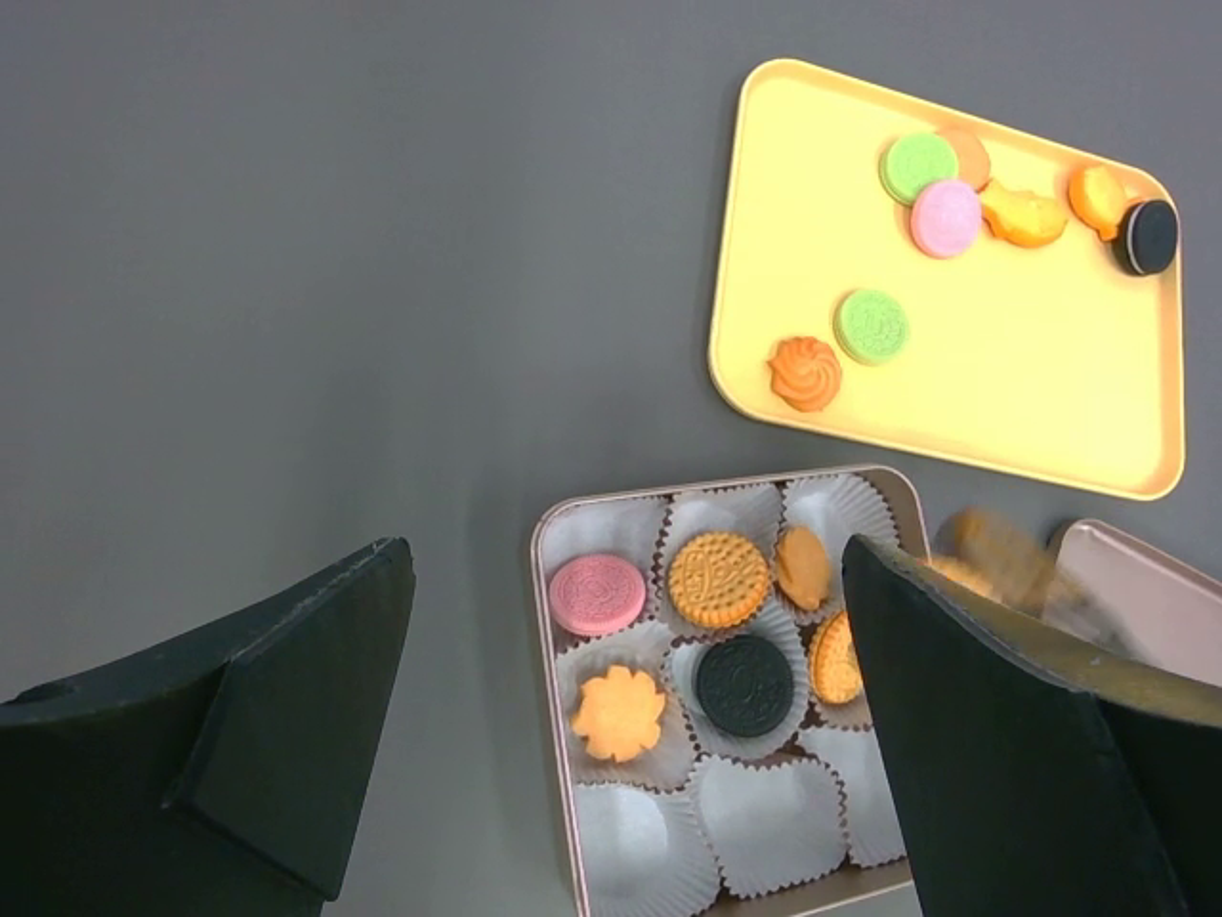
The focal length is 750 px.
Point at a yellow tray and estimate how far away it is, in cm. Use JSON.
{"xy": [917, 392], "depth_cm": 42.6}
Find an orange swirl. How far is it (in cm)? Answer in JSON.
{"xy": [804, 373], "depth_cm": 39.7}
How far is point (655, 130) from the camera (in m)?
0.417
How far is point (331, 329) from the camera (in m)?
0.357
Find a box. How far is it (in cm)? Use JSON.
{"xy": [621, 841], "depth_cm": 33.5}
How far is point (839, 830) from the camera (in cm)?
34.3
